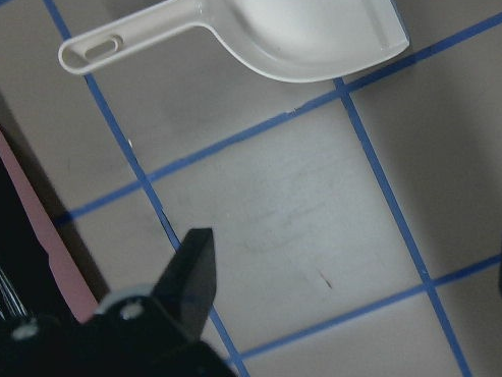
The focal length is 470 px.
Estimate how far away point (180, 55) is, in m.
0.495
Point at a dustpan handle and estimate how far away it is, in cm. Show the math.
Position in the image: (106, 45)
Edge pixels: (60, 63), (200, 5)
Apparent span = √((200 − 60)² + (63 − 5)²) = 152 px
True span ≈ 15.1 cm
Distance from the camera = focal length × true span ÷ apparent span = 470 × 15.1 ÷ 152 = 46.7 cm
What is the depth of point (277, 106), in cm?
49.2
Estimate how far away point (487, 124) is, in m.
0.480
